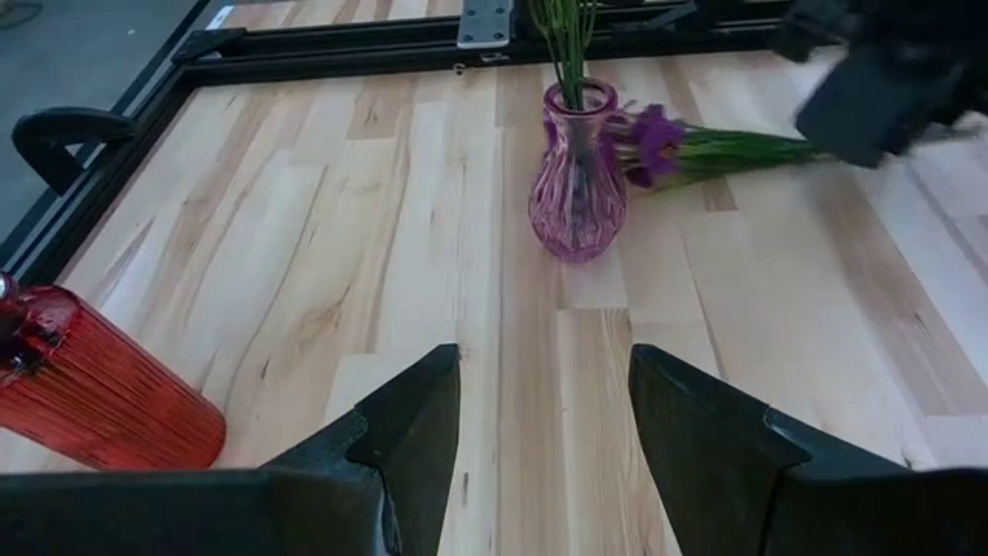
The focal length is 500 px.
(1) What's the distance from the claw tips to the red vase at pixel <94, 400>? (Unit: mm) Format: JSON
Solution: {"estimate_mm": 201}
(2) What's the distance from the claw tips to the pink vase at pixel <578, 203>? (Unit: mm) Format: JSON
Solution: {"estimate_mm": 194}
